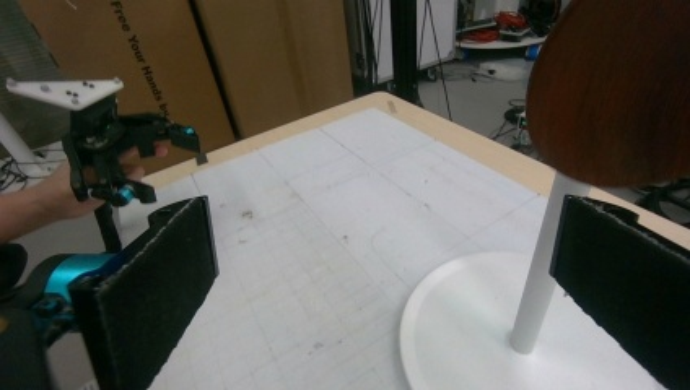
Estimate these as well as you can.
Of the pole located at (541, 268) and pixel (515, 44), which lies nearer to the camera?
The nearer one is the pole located at (541, 268).
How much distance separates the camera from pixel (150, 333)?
6.4 centimeters or so.
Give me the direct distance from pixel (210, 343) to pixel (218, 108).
Roughly 180.9 centimeters.
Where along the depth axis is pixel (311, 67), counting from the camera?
Approximately 201.0 centimeters.
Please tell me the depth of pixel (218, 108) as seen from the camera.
About 195.0 centimeters.
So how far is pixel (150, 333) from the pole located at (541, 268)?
They're about 24.1 centimeters apart.
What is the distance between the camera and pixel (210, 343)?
Around 35.1 centimeters.
